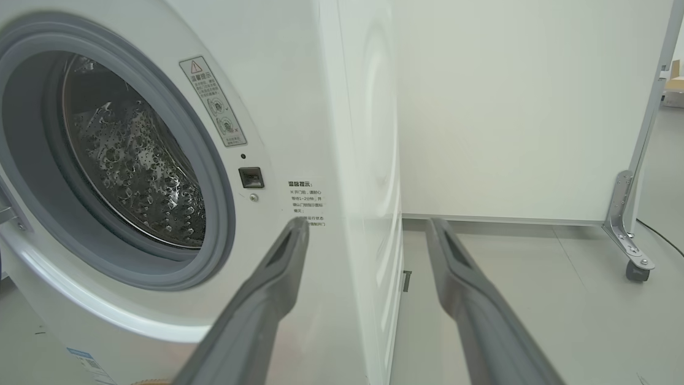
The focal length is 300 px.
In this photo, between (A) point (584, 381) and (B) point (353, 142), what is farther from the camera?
(A) point (584, 381)

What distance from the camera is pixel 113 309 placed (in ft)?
1.492

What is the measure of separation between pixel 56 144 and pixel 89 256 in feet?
0.523

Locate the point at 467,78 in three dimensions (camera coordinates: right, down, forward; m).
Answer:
(0.317, -0.289, 0.754)

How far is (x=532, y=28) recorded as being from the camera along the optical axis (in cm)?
67.1

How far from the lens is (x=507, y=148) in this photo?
805mm

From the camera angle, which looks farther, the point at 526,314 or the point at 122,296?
the point at 526,314

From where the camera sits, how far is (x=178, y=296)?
414 mm

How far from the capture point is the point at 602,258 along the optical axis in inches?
30.79

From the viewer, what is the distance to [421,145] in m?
0.864

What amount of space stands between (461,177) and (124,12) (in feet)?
2.709

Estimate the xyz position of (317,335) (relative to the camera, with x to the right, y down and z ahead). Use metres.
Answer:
(-0.029, 0.169, 0.354)

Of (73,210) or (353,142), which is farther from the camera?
(73,210)

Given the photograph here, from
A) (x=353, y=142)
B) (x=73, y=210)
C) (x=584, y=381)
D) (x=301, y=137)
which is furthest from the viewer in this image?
(x=584, y=381)

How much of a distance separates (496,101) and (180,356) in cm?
85.7

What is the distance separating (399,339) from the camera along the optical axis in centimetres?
64.0

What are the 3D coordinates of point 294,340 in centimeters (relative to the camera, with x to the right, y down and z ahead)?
(-5.8, 18.2, 36.8)

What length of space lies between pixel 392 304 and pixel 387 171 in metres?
0.267

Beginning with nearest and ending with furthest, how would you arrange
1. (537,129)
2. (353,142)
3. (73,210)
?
(353,142) → (73,210) → (537,129)

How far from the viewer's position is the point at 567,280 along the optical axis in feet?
2.407

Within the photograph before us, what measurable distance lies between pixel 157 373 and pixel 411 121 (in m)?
0.785

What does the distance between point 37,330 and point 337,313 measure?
96.3 cm

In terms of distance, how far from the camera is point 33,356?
2.318 ft
